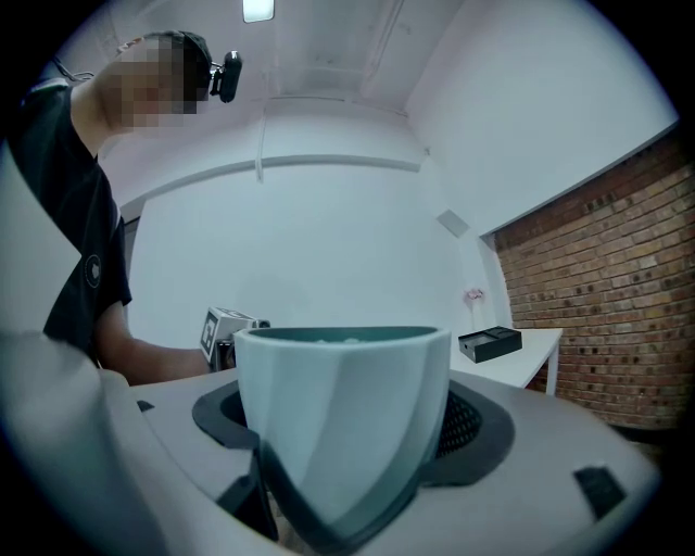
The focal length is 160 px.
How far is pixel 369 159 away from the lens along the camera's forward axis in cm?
103.1

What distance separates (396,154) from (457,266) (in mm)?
977

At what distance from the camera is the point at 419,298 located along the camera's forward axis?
3.061 ft

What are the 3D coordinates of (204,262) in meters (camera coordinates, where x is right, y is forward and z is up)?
(-0.775, 0.719, 0.093)

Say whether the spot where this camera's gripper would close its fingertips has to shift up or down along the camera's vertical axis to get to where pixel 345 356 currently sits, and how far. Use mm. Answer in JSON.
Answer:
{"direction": "up", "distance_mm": 28}

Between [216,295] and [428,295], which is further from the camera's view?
[428,295]

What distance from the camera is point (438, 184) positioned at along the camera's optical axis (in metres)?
1.00

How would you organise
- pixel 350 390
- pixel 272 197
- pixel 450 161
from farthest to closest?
1. pixel 450 161
2. pixel 272 197
3. pixel 350 390

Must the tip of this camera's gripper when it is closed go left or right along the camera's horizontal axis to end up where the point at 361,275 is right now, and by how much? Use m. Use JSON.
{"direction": "right", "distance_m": 0.076}

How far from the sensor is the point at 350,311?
2.724 ft

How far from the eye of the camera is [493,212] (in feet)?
2.65

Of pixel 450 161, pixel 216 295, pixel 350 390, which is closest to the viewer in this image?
pixel 350 390

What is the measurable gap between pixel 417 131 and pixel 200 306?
2234 mm

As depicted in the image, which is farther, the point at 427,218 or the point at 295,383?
the point at 427,218

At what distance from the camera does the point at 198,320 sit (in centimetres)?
65.4

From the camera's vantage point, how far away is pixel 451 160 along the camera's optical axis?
100.5 cm

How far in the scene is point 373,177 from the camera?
3.449ft

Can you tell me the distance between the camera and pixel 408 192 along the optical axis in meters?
1.09

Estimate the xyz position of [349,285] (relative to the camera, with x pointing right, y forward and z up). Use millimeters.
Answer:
(5, 857, -30)

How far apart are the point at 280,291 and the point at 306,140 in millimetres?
1068

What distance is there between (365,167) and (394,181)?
0.24 metres

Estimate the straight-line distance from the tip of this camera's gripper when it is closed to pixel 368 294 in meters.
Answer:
0.77

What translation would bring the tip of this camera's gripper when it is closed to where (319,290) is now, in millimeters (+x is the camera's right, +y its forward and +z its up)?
(-137, 713, -3)

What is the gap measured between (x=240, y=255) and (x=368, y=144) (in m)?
1.19

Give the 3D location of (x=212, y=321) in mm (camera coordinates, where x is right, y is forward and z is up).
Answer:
(-208, 205, -65)

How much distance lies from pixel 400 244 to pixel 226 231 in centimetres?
102.1

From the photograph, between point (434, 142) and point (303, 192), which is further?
point (434, 142)
